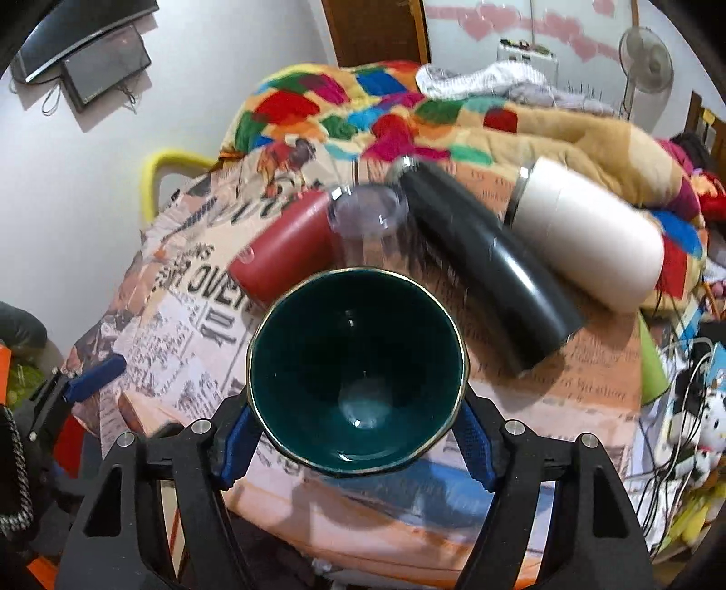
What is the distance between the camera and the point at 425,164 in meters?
0.216

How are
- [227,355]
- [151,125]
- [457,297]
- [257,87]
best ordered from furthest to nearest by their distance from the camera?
[151,125]
[257,87]
[227,355]
[457,297]

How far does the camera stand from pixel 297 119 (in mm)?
565

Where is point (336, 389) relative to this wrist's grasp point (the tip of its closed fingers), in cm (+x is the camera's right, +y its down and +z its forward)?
(-1.0, 0.6, 0.1)

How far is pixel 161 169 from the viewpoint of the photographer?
3.272ft

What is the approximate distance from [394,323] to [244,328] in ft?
0.592

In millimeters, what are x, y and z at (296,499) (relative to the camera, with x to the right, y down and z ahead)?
(-42, 145, 164)

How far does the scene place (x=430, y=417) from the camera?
9.5cm

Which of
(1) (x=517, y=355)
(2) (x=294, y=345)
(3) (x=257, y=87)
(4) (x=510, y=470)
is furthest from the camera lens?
(3) (x=257, y=87)

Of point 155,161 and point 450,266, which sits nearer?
point 450,266

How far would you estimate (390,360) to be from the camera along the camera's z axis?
0.128m

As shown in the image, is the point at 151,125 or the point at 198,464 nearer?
the point at 198,464

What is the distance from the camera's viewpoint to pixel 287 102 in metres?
0.581

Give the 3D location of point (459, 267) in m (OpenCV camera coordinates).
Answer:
(0.071, -0.022, 0.181)

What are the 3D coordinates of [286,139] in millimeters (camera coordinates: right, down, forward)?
(-131, -316, 474)

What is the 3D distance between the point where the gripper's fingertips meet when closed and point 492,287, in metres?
0.100

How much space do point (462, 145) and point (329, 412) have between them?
557 millimetres

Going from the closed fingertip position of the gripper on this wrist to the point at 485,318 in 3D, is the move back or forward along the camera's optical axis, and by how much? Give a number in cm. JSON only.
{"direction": "forward", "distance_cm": 4.0}

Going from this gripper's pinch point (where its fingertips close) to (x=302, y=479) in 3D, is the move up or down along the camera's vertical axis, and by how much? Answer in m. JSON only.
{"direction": "down", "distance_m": 0.093}

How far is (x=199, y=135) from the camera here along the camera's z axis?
1144 mm

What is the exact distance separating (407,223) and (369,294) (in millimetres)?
81

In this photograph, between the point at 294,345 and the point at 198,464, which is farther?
the point at 294,345

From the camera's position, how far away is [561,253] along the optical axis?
0.549 feet

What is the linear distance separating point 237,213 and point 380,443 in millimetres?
353

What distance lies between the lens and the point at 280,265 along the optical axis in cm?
21.1

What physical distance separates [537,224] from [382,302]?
14.9cm

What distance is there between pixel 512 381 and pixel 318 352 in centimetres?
14.3
